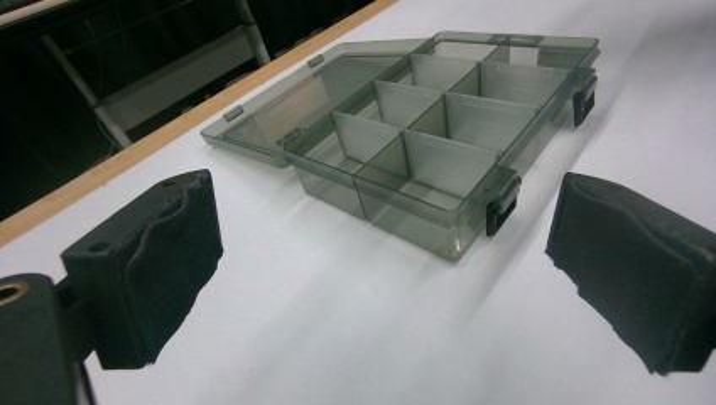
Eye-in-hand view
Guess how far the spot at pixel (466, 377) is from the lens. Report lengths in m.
0.156 metres
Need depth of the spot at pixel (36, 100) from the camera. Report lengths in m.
1.314 metres
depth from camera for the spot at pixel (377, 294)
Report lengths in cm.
19.6 centimetres
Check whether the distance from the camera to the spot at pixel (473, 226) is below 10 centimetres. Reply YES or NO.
NO
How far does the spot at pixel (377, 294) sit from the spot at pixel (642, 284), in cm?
13.8 centimetres
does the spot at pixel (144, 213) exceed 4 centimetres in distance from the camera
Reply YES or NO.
YES
